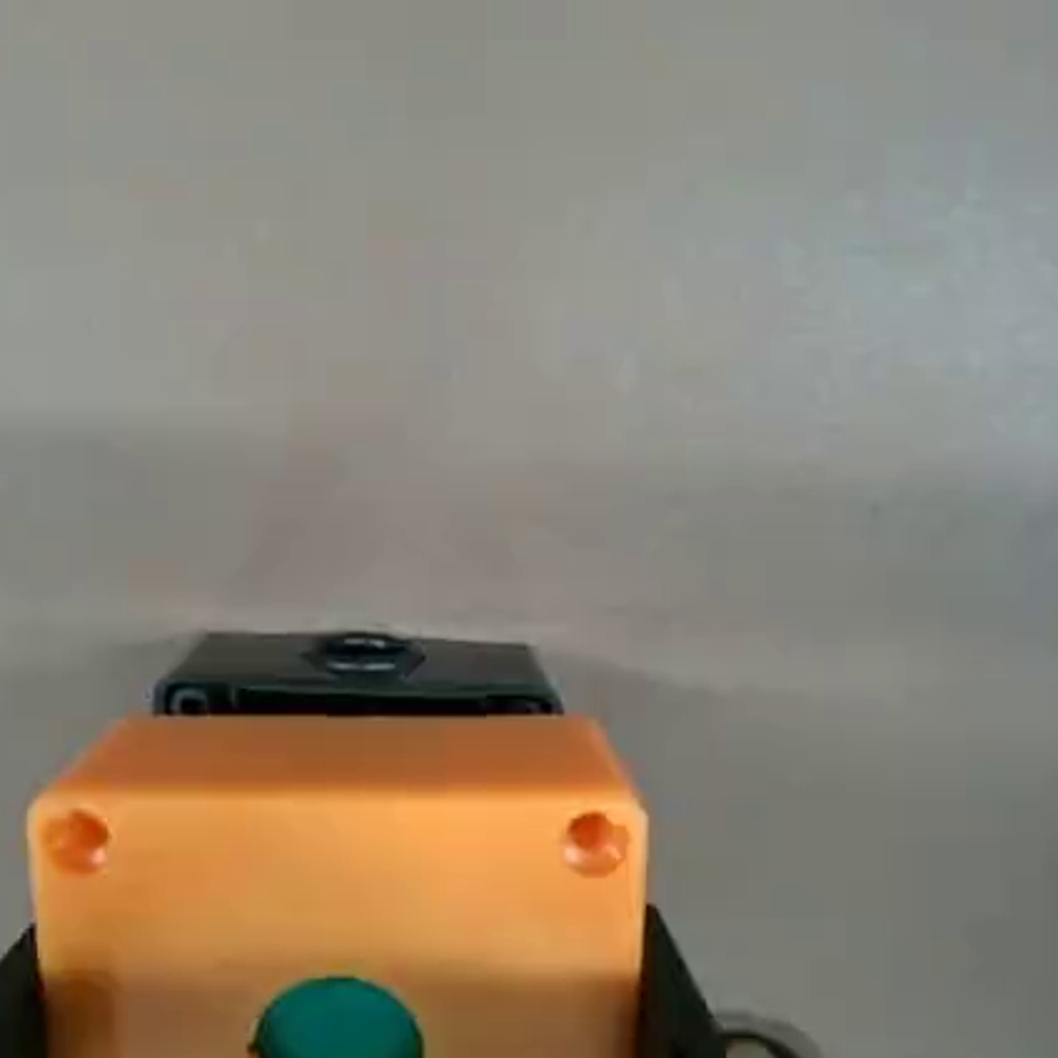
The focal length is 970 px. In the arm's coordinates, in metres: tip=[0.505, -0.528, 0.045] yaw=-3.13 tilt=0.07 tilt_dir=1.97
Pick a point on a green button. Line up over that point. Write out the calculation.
Green button: at (343, 1044)
Spot straight below the gripper: (359, 926)
Offset right in the image ≈ -0.001 m
Offset up in the image ≈ 0.003 m
Image right, in the arm's axes = (cos(yaw), sin(yaw)) = (cos(-3.13), sin(-3.13)) = (-1.000, -0.012)
Image up, in the arm's axes = (-sin(yaw), cos(yaw)) = (0.012, -1.000)
Move = offset right · image right + offset up · image up = -0.001 · (-1.000, -0.012) + 0.003 · (0.012, -1.000) = (0.001, -0.003) m
New position = tip + move = (0.505, -0.528) + (0.001, -0.003) = (0.506, -0.531) m
Length of the move = √(0.001² + (-0.003)²) = 0.003 m
Lined up before moving (within 0.02 m)? 0.003 < 0.02, so yes
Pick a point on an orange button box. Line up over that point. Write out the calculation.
Orange button box: at (333, 874)
Spot straight below the gripper: (359, 926)
Offset right in the image ≈ -0.002 m
Offset up in the image ≈ 0.026 m
Image right, in the arm's axes = (cos(yaw), sin(yaw)) = (cos(-3.13), sin(-3.13)) = (-1.000, -0.012)
Image up, in the arm's axes = (-sin(yaw), cos(yaw)) = (0.012, -1.000)
Move = offset right · image right + offset up · image up = -0.002 · (-1.000, -0.012) + 0.026 · (0.012, -1.000) = (0.002, -0.026) m
New position = tip + move = (0.505, -0.528) + (0.002, -0.026) = (0.507, -0.554) m
Length of the move = √(0.002² + (-0.026)²) = 0.026 m
Lined up before moving (within 0.02 m)? 0.026 ≥ 0.02, so no
